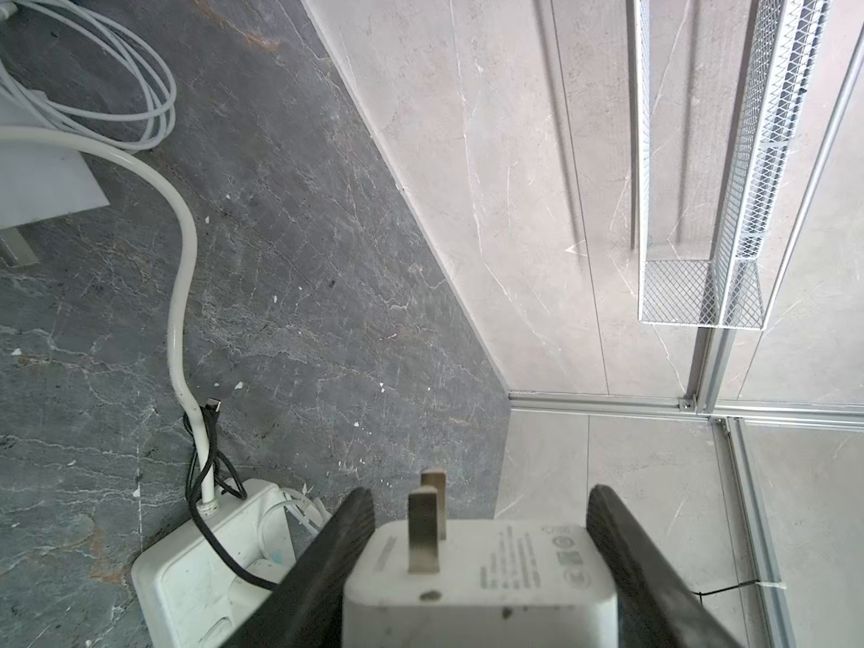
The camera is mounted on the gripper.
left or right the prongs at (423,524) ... left
